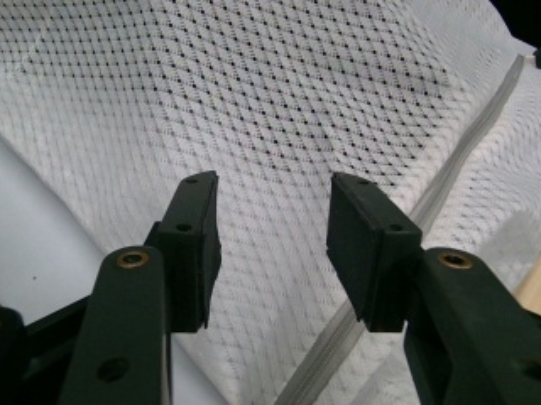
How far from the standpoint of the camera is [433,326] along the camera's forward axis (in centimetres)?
7.2

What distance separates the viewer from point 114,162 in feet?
0.63

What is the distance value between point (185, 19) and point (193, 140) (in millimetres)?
62

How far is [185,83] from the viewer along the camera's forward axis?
7.43 inches

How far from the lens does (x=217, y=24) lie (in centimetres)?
18.6

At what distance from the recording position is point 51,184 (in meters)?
0.20

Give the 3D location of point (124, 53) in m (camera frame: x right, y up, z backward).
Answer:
(-0.078, 0.080, -0.191)

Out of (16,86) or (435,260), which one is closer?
(435,260)

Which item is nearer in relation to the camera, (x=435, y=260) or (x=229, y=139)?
(x=435, y=260)

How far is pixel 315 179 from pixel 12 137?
0.17 metres

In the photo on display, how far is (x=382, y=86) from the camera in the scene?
0.624ft

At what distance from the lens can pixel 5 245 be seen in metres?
0.18

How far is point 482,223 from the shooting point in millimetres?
182

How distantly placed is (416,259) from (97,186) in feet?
0.56

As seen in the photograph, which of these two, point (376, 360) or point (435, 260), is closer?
point (435, 260)

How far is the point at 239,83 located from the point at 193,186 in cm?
10.7

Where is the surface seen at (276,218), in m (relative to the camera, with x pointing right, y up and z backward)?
(0.003, -0.008, -0.182)
